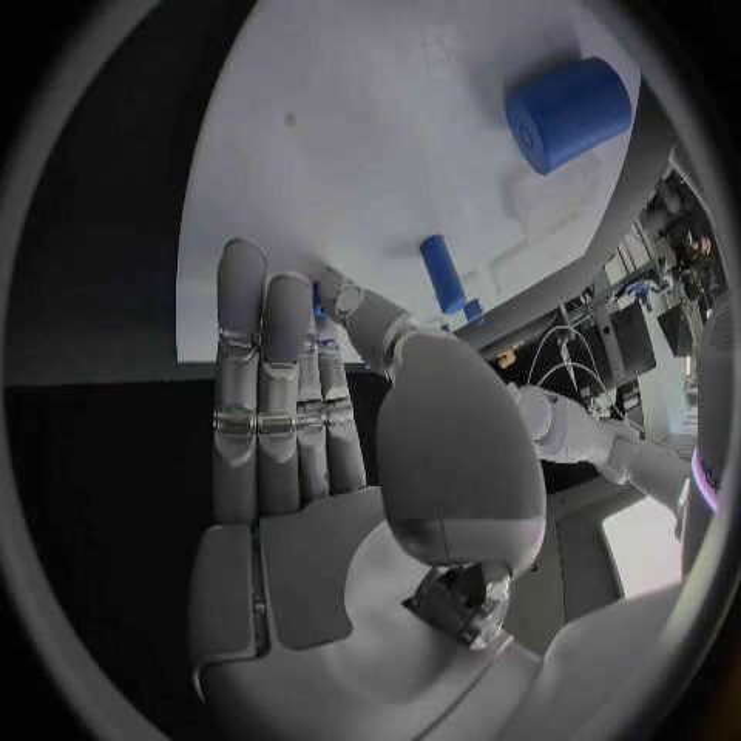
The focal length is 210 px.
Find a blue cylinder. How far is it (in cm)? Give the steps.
Location: (436, 255)
Endpoints: (430, 238), (456, 311)
Apparent size = √((456 − 430)² + (311 − 238)²) = 77 px
Real size ≈ 3.9 cm
Depth = focal length × real size ÷ apparent size = 210 × 3.9 ÷ 77 = 10.6 cm
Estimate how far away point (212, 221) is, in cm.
6.4
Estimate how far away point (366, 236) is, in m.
0.11
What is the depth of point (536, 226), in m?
0.13
